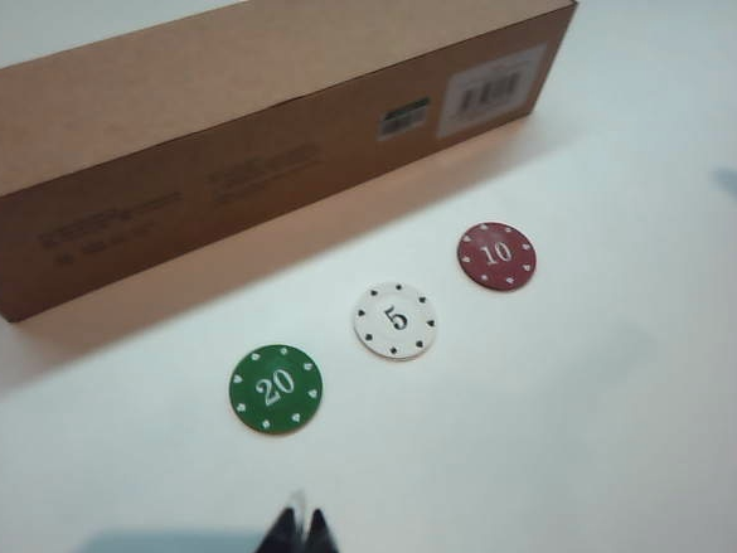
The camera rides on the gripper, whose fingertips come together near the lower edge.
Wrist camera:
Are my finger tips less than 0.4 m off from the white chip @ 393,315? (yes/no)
Yes.
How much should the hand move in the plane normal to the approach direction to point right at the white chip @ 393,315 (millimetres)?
Right by 25 mm, down by 51 mm.
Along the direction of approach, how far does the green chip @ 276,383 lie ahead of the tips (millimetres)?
Approximately 127 mm.
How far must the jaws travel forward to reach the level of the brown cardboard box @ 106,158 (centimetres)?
Approximately 13.8 cm.
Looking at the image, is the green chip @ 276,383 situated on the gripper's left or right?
Left.
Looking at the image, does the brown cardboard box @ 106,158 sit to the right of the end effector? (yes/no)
No.
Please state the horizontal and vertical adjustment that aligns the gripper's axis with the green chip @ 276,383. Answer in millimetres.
Left by 25 mm, down by 65 mm.
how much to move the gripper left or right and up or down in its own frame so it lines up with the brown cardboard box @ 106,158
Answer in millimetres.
Left by 81 mm, up by 26 mm.
